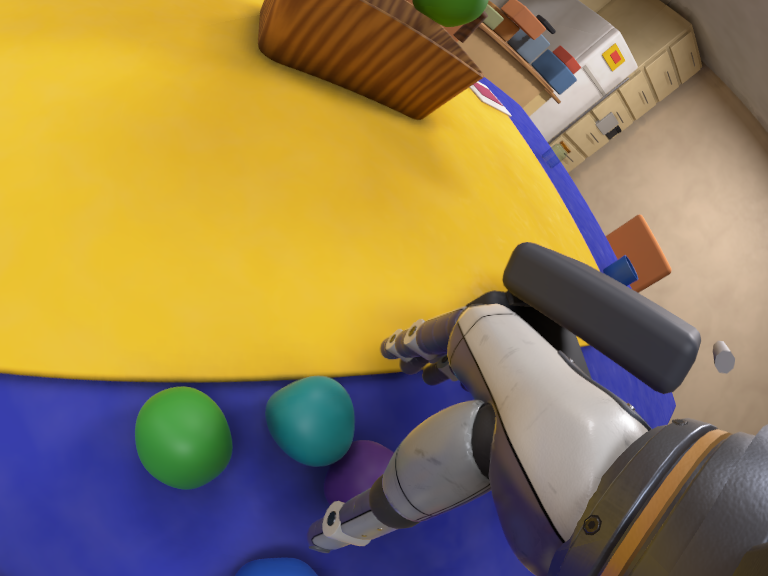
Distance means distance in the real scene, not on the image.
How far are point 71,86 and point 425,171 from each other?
1.601 feet

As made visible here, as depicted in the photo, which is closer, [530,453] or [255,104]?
[530,453]

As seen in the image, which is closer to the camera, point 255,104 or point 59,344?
point 59,344

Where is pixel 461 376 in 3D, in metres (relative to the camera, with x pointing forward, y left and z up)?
(0.119, -0.027, -0.030)

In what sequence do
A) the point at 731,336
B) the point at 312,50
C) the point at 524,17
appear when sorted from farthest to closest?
the point at 731,336 > the point at 524,17 > the point at 312,50

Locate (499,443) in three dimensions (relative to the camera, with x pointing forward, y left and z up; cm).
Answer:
(7.9, -2.8, -3.8)

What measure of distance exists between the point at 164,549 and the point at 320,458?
0.12 metres

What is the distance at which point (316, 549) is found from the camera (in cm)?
13.0

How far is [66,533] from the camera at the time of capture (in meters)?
0.11

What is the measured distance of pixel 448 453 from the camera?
0.294ft

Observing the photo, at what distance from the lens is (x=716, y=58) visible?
7.825 ft

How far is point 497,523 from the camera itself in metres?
0.30

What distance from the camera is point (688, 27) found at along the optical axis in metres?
2.27

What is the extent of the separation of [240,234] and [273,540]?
0.766ft

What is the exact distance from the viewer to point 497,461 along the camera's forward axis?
0.08 m

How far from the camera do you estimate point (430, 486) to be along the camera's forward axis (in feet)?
0.30

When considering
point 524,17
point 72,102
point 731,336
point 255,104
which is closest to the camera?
point 72,102

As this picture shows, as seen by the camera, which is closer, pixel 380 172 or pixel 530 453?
pixel 530 453

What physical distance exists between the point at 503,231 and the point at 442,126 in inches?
10.53

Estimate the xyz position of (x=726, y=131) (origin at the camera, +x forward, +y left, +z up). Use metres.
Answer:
(2.736, -4.290, 1.960)

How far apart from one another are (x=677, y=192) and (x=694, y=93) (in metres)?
1.49

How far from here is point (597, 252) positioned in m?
1.08

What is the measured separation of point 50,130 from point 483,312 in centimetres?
36.5
